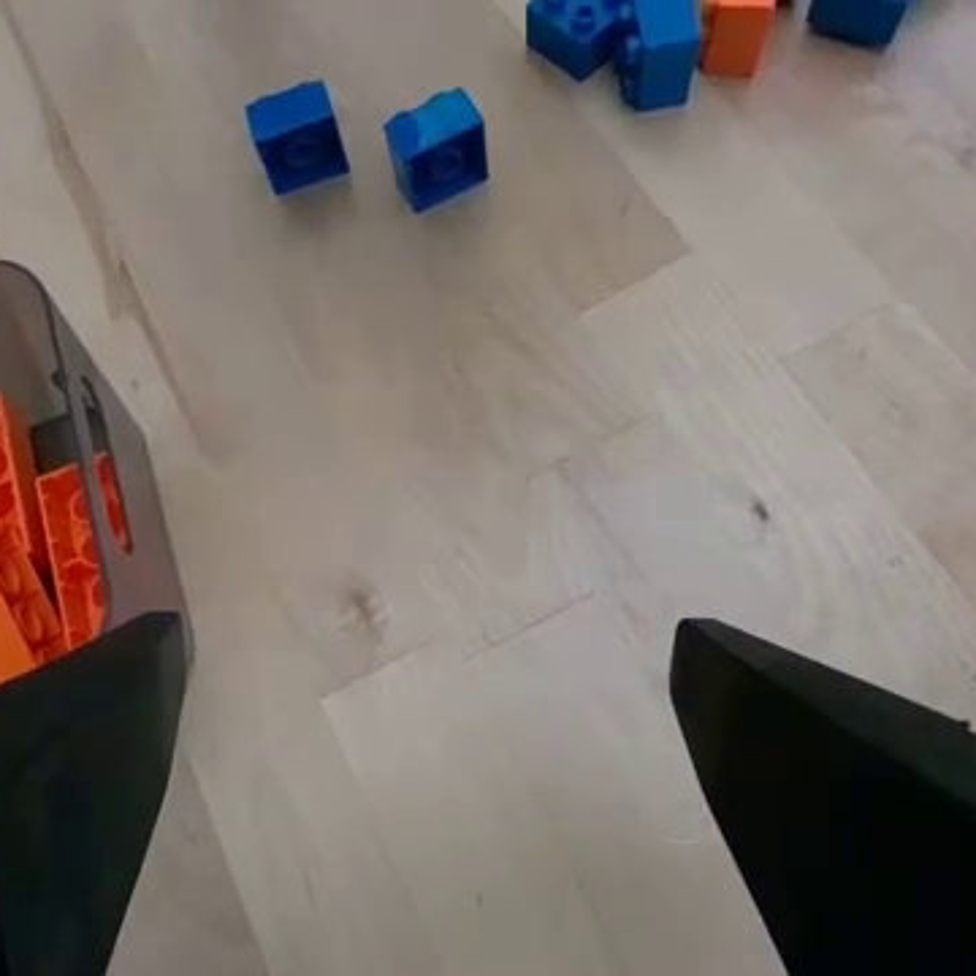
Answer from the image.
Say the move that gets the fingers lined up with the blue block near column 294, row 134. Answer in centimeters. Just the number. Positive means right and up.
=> -3.6, 6.7
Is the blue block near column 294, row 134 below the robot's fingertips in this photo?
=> no
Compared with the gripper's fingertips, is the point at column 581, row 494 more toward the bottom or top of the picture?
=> top
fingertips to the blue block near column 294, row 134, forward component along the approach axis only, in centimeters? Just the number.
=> 26.2
